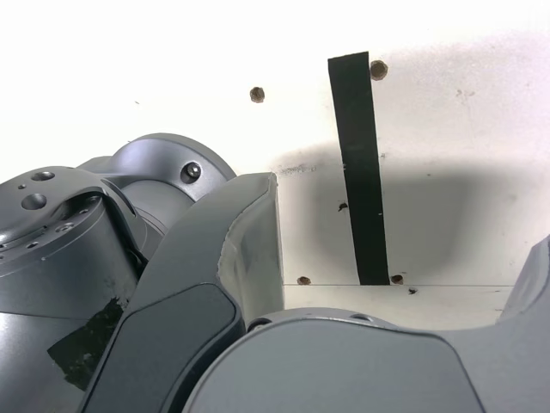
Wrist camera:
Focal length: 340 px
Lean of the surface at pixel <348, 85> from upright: 90 degrees
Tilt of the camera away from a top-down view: 33 degrees
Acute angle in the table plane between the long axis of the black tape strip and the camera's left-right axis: 77 degrees
